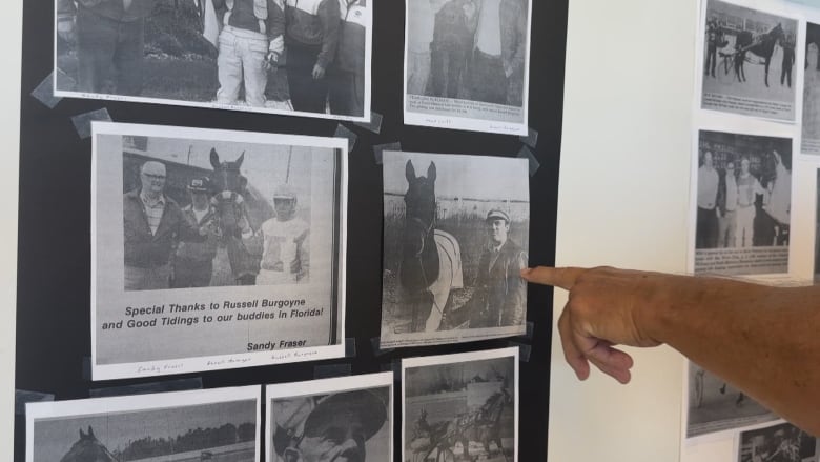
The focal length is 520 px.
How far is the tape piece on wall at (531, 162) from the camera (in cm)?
60.5
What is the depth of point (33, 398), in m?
0.446
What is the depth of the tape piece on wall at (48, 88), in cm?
43.9
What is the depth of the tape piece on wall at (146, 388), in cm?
47.5
